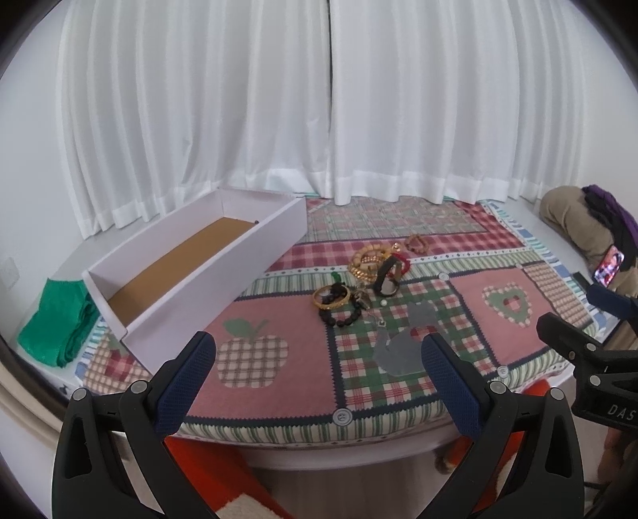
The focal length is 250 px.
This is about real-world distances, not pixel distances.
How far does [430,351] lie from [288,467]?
0.789 metres

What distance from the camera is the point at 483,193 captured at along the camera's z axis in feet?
2.524

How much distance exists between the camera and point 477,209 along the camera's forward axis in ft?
2.315

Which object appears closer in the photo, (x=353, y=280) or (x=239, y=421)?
(x=239, y=421)

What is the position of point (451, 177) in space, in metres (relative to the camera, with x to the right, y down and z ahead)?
(0.475, -0.304, 0.733)

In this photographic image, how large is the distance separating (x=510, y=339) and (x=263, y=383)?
0.402 metres

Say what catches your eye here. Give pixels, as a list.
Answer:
- long white open box (191, 268)
- black band (385, 282)
- gold bangle (331, 298)
- orange rug (207, 475)
- black bead bracelet (342, 317)
- green folded cloth (56, 323)

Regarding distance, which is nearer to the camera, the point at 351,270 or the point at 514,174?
the point at 351,270

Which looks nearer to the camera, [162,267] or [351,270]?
[351,270]

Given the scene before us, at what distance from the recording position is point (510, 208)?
29.30 inches

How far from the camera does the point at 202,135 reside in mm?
674

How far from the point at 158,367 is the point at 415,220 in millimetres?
697

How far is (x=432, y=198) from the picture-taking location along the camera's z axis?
2.430 ft

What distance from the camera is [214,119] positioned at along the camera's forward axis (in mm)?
632

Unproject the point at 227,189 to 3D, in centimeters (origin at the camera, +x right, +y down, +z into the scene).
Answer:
(-26.2, -21.7, 66.0)

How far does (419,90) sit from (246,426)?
0.922 m

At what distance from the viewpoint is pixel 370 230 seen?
0.613 metres

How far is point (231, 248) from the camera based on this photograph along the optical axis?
396mm
